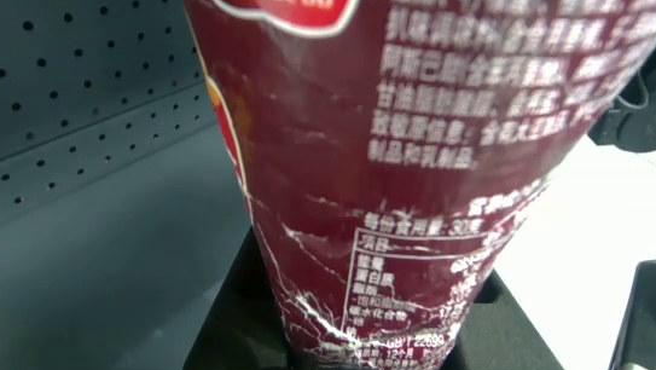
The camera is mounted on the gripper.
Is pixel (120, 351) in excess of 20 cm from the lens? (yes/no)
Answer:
Yes
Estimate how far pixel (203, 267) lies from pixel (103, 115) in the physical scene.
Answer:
Around 14.8 cm
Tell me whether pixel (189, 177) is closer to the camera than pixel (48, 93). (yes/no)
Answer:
No
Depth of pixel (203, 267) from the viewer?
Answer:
Around 30.7 cm
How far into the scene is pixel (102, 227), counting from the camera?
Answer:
Around 31.3 cm
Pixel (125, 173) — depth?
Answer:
Around 35.9 cm
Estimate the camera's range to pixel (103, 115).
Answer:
Around 32.0 cm
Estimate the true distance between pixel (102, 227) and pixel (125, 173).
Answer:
Around 6.4 cm
